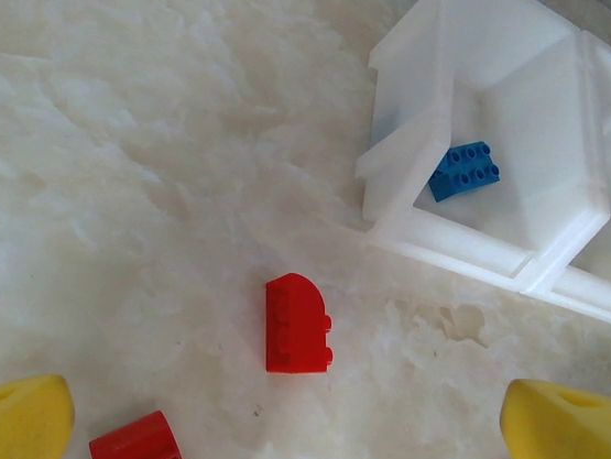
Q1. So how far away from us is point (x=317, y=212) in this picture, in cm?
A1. ~26.7 centimeters.

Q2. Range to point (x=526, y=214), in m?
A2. ~0.288 meters.

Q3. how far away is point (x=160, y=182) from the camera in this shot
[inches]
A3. ~8.9 inches.

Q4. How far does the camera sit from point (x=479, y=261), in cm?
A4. ~26.6 centimeters.

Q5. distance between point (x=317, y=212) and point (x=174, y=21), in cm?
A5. ~14.4 centimeters.

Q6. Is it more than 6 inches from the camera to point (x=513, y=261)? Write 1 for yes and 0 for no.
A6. 1

